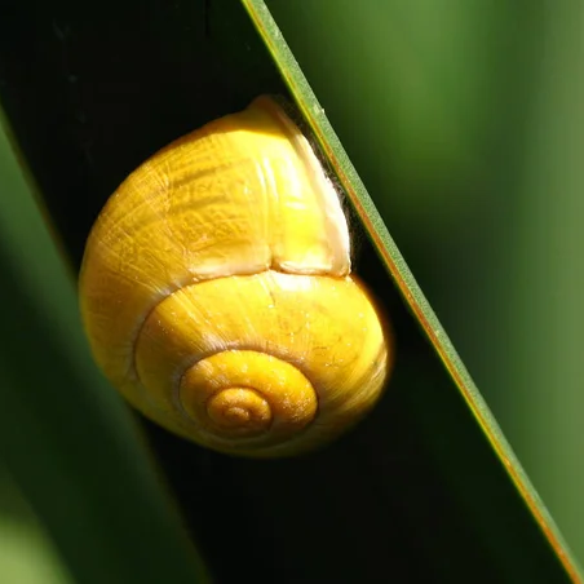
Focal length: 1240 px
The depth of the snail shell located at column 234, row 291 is 2.8 in.
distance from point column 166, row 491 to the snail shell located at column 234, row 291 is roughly 0.7 in
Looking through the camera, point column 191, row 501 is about 3.3 in away.
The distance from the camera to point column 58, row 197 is 3.1 in.
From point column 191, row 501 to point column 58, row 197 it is 0.9 in.
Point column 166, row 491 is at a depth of 3.2 in.
